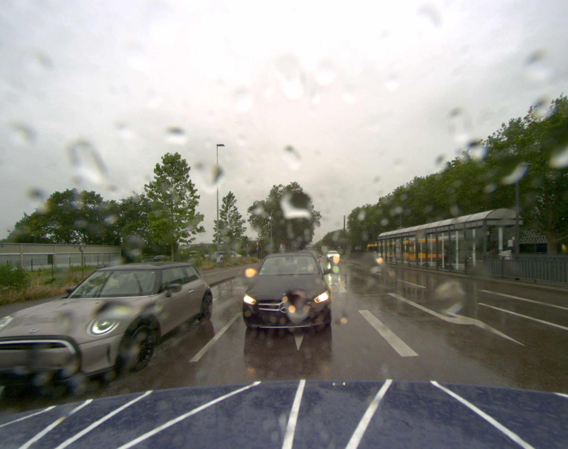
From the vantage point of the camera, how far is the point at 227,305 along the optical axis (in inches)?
318

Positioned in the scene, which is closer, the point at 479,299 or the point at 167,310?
the point at 167,310

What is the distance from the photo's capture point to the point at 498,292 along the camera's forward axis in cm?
988

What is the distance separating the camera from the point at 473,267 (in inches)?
464

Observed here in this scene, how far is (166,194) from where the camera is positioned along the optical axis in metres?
18.5

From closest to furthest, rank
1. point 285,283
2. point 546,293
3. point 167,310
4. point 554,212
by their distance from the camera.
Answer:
point 167,310
point 285,283
point 546,293
point 554,212

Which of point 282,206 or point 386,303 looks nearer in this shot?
point 386,303

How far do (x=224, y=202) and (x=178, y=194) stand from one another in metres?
11.2

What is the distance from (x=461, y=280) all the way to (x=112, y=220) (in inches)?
2649

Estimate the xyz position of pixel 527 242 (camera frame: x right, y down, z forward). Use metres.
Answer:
(62.67, 4.62, 60.60)

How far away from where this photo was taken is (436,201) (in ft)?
160

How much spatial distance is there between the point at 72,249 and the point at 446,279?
182ft

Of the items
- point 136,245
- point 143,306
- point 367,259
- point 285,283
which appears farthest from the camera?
point 136,245

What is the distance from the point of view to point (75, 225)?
58.5m

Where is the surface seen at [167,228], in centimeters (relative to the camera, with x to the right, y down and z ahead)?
(-811, 36, 1880)

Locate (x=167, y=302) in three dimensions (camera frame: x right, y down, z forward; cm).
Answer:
(-194, 132, 435)

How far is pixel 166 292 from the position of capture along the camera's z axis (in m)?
5.07

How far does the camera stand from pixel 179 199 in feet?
68.3

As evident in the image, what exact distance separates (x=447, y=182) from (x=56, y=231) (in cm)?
7827

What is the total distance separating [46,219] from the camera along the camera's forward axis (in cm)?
5728

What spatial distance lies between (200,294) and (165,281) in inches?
34.4

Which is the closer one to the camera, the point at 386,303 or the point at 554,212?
the point at 386,303

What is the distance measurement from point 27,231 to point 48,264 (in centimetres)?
2720
